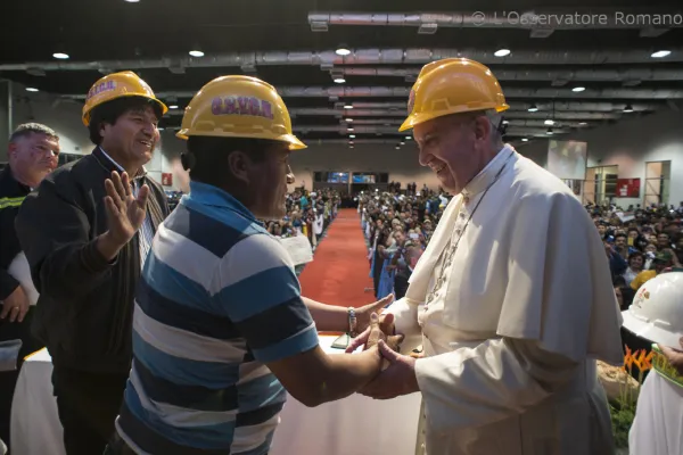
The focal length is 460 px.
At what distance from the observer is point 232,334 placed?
1.15 m

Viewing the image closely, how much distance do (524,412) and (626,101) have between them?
70.8 ft

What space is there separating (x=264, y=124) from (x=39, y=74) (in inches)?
601

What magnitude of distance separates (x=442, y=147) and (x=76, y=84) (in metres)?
19.3

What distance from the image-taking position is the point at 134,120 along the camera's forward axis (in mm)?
2148

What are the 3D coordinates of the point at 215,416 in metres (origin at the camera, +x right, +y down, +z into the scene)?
(-0.32, 0.48, 1.18)

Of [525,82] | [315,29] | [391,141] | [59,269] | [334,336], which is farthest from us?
[391,141]

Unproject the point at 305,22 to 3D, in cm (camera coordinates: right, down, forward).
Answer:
(-74, -421, 945)

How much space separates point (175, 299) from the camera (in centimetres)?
114

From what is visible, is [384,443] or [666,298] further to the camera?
[384,443]

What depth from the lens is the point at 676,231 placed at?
36.2 feet

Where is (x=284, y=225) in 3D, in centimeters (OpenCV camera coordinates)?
(-139, -4, 1118)

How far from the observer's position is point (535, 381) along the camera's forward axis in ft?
4.22

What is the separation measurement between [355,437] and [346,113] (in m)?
21.2

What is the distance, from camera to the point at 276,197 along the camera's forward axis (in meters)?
1.29

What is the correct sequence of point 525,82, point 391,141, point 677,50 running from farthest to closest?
1. point 391,141
2. point 525,82
3. point 677,50

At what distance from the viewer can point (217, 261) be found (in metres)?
1.08

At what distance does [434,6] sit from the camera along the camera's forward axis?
27.7 feet

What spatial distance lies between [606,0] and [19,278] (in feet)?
30.0

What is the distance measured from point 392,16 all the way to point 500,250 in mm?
8076

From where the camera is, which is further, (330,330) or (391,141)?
(391,141)

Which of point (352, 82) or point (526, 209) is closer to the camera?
point (526, 209)

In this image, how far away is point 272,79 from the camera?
52.6 ft
